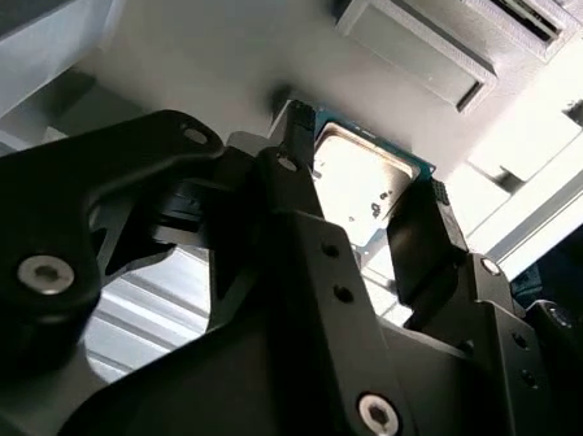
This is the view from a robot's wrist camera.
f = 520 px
- Is the grey moulded holder tray at (401, 36)'s width under 0.04 m?
- Yep.
- camera to the grey moulded holder tray at (401, 36) distance pls
In m, please.
- ~0.173 m.
- What would a ruler say the grey moulded holder tray at (401, 36) is, lengthwise, in m?
- ~0.057 m.
